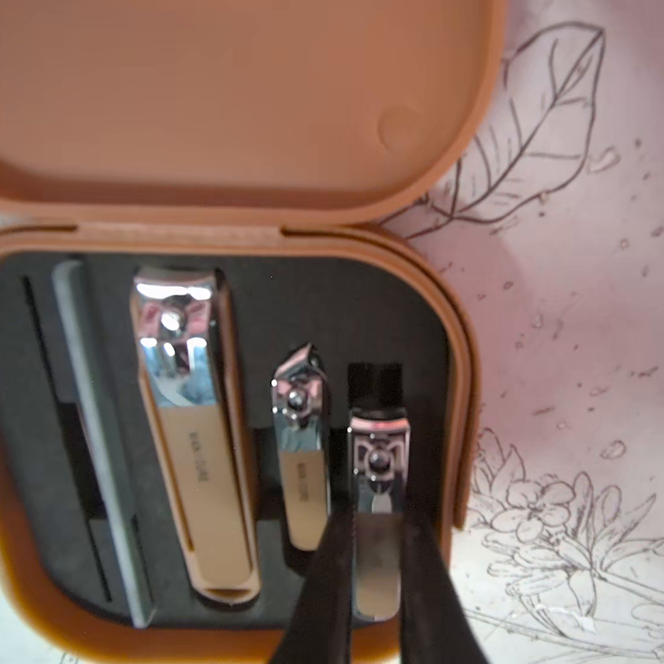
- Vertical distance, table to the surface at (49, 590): 1.6 centimetres
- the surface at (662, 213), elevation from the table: 0.0 centimetres
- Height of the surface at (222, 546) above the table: 1.5 centimetres
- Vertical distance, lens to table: 8.9 centimetres
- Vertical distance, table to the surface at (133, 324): 1.6 centimetres
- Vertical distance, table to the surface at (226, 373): 1.6 centimetres
